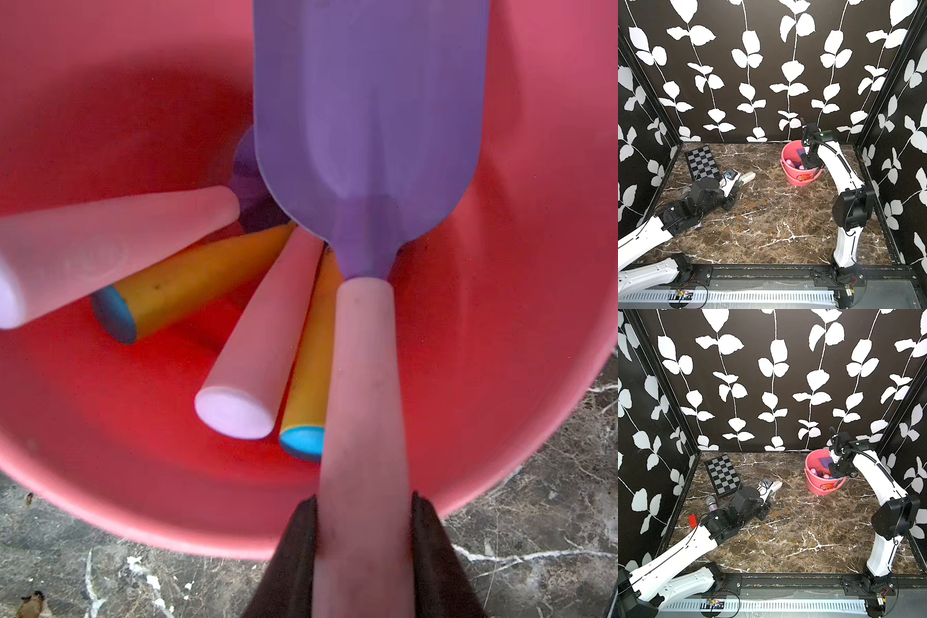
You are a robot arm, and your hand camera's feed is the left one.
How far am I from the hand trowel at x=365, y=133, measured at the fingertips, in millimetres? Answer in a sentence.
The hand trowel at x=365, y=133 is located 107 millimeters from the end effector's fingertips.
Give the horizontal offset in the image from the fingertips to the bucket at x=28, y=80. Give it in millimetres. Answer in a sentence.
Laterally, the bucket at x=28, y=80 lies away from the gripper tips by 102 millimeters left.
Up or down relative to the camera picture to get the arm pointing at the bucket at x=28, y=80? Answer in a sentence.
In the gripper's camera frame, the direction toward the bucket at x=28, y=80 is up.
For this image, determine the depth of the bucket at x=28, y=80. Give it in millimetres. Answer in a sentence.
In camera coordinates, the bucket at x=28, y=80 has a depth of 106 millimeters.
